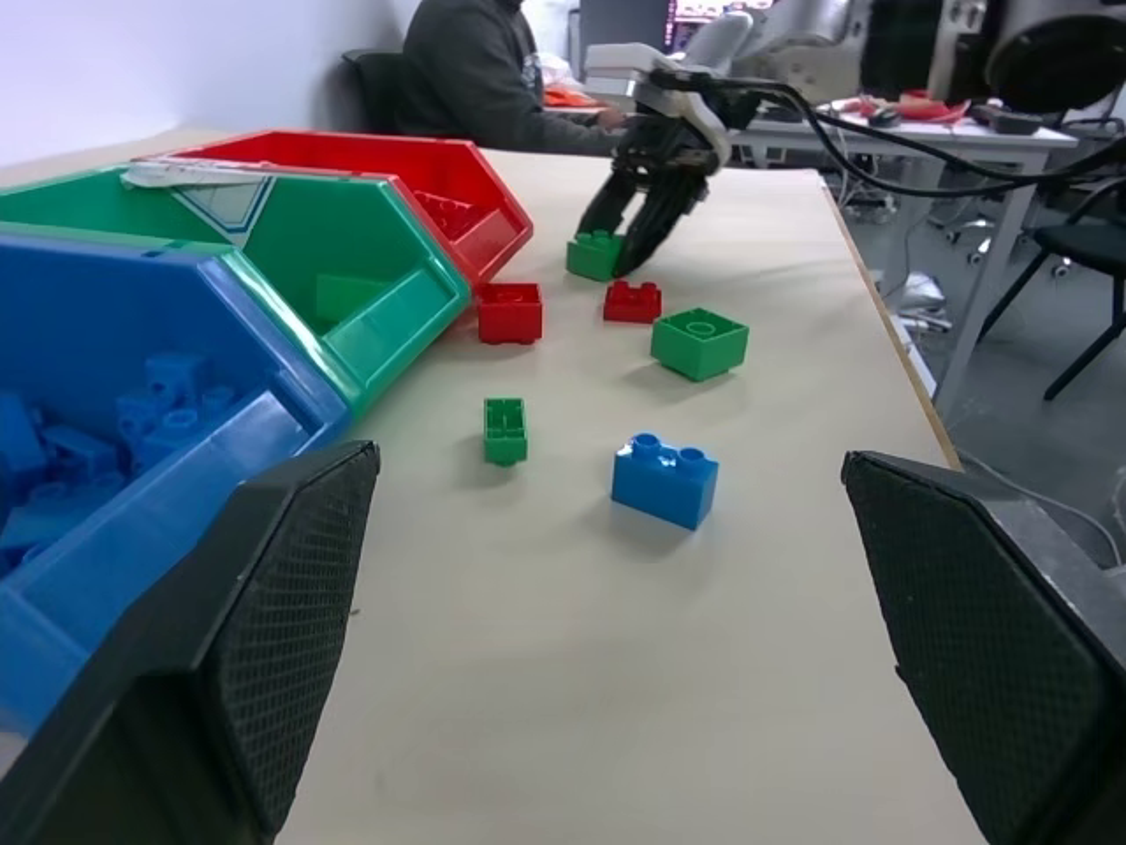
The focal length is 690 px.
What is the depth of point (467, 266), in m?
0.347
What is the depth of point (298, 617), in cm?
7.1
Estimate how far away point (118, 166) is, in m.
0.328
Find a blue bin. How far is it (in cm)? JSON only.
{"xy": [178, 326], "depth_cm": 22.0}
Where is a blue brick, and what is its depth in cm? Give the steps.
Position in the image: (665, 483)
Edges: (614, 462), (712, 495)
Size in pixels = sqrt((712 - 614)**2 + (495 - 462)**2) = 103 px
Physical size ~ 3.5 cm
Distance = focal length * physical size / size in pixels = 690 * 3.5 / 103 = 23.4 cm
